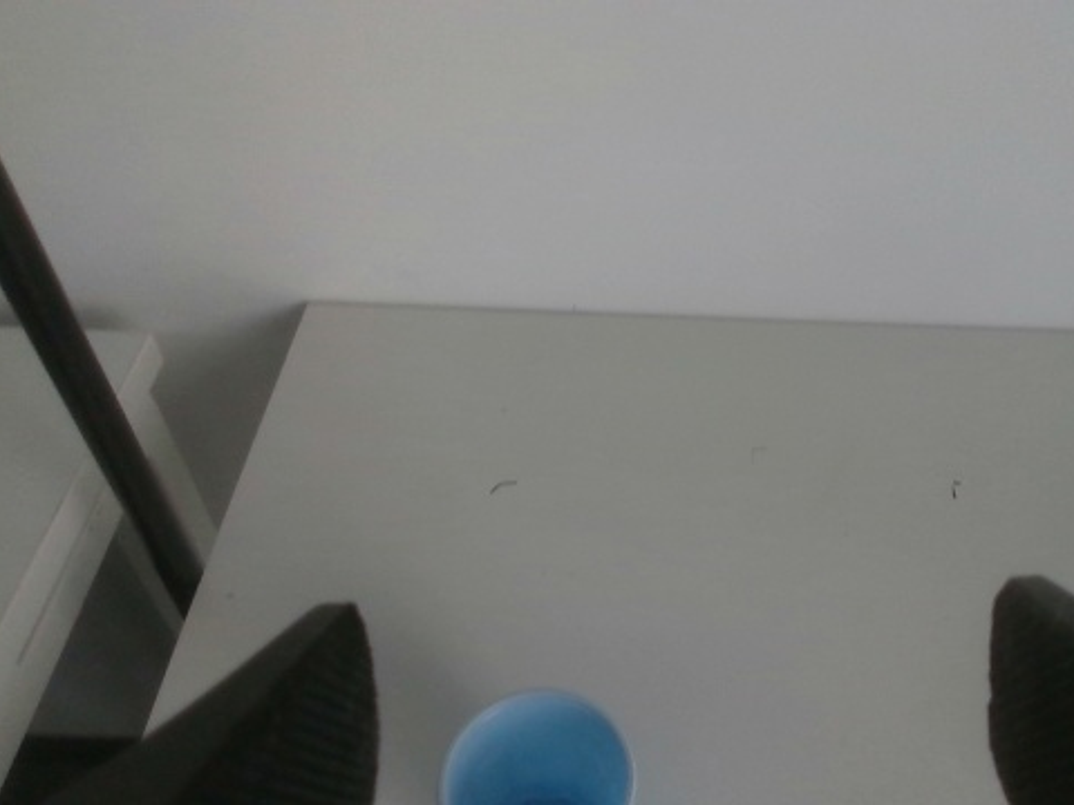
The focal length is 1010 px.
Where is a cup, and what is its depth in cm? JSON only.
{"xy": [535, 756], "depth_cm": 40.7}
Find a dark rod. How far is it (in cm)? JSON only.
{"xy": [68, 356], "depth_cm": 42.2}
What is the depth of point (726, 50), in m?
0.538
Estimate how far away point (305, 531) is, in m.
0.542
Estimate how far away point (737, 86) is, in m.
0.552
